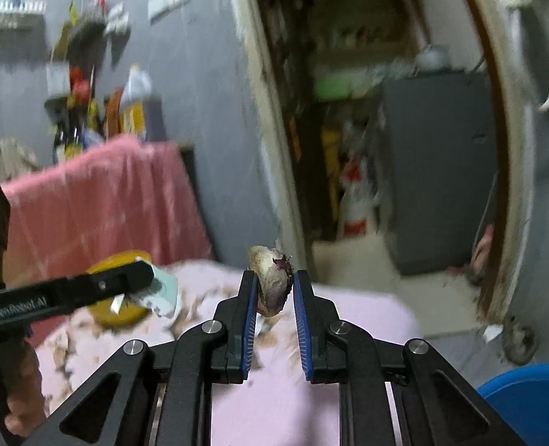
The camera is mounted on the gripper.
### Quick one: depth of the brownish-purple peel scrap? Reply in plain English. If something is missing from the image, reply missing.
Along the camera's viewing axis, the brownish-purple peel scrap is 111 millimeters out.

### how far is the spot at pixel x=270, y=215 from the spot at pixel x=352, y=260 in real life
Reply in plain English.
Straight-line distance, the spot at pixel x=352, y=260 to the spot at pixel x=270, y=215: 777 millimeters.

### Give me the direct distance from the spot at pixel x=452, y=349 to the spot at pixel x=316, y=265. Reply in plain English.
Straight-line distance, the spot at pixel x=452, y=349 to the spot at pixel x=316, y=265: 847 millimeters.

